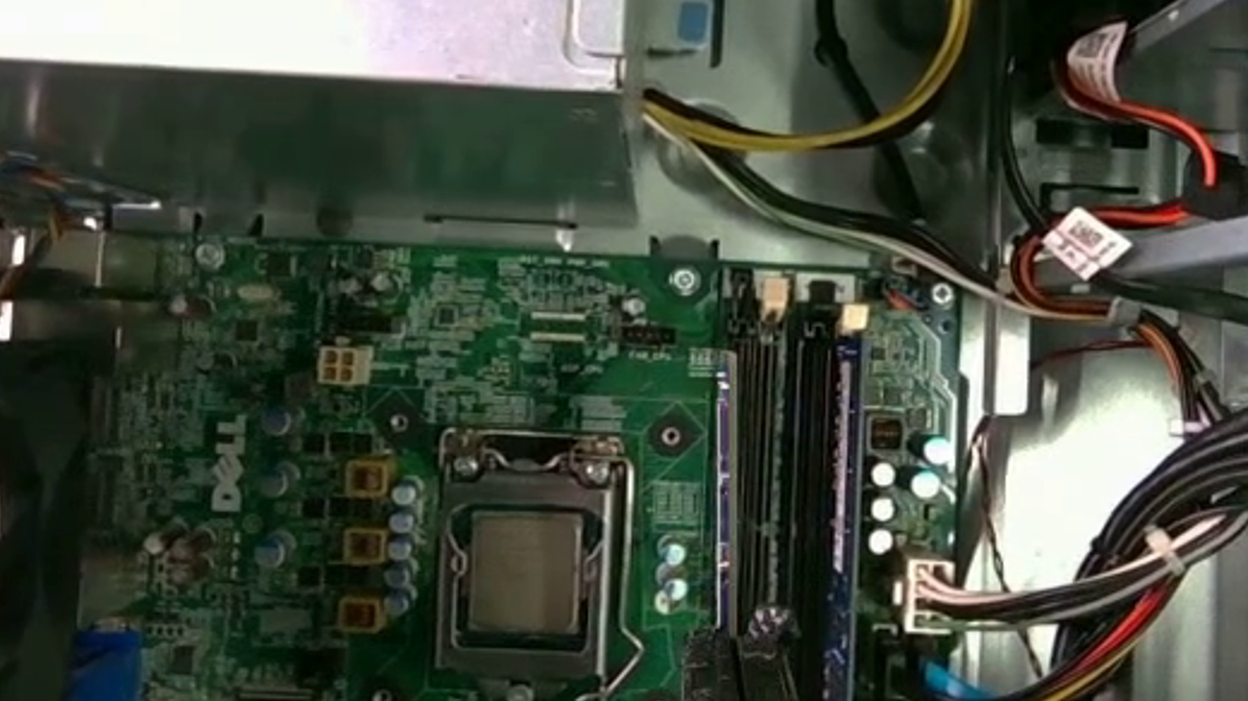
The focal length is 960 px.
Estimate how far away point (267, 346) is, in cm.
26.3
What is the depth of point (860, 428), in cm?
25.0
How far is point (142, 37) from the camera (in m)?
0.125
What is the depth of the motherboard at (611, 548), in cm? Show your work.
Real size ≈ 22.7 cm
Endpoints: (121, 548), (951, 548)
Apparent size = 951 - 121 = 830 px
Depth = focal length · real size / apparent size = 960 · 22.7 / 830 = 26.3 cm
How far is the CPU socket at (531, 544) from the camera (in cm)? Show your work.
Real size ≈ 6.7 cm
Endpoints: (527, 682), (536, 432)
Apparent size = √((536 - 527)² + (682 - 432)²) = 250 px
Depth = focal length · real size / apparent size = 960 · 6.7 / 250 = 25.7 cm
